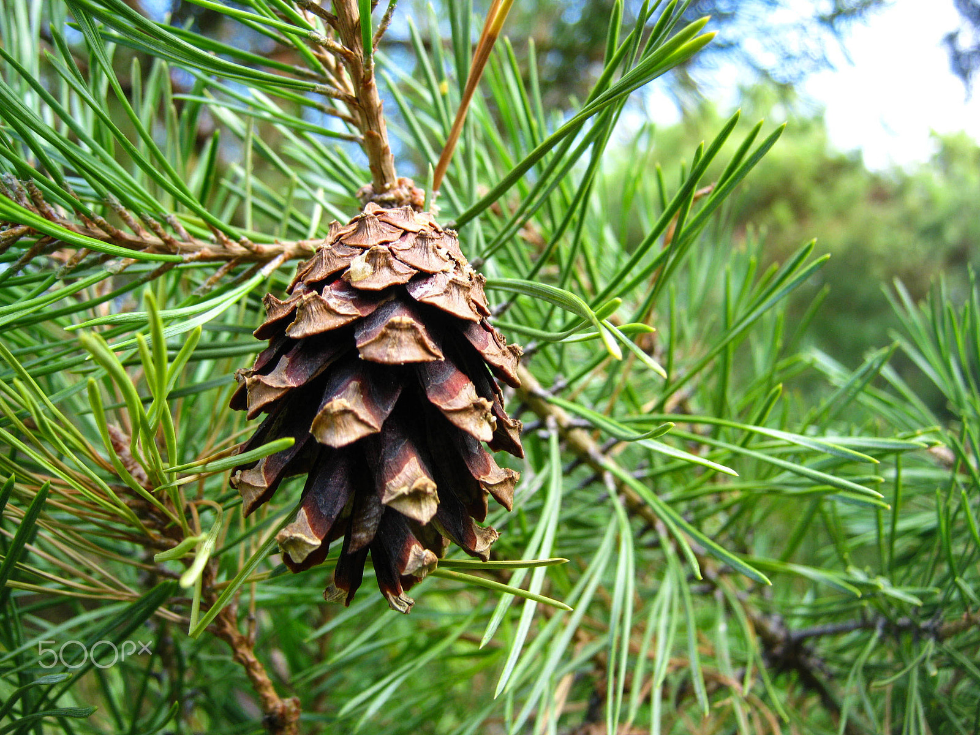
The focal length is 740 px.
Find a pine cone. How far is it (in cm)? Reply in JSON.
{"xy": [381, 404], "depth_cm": 8.7}
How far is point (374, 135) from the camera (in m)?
0.111
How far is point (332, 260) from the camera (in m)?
0.093
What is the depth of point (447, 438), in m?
0.095
